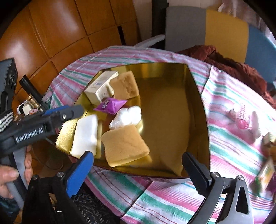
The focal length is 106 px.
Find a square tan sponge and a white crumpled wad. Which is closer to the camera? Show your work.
Square tan sponge: at (124, 144), depth ≈ 15.1 cm
White crumpled wad: at (126, 117), depth ≈ 18.7 cm
Comparison: 15.1 < 18.7
Answer: square tan sponge
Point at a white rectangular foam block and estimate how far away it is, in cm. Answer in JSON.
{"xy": [85, 136], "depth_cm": 20.0}
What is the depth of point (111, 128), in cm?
18.4
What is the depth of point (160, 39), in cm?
71.8
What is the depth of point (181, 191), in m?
0.130
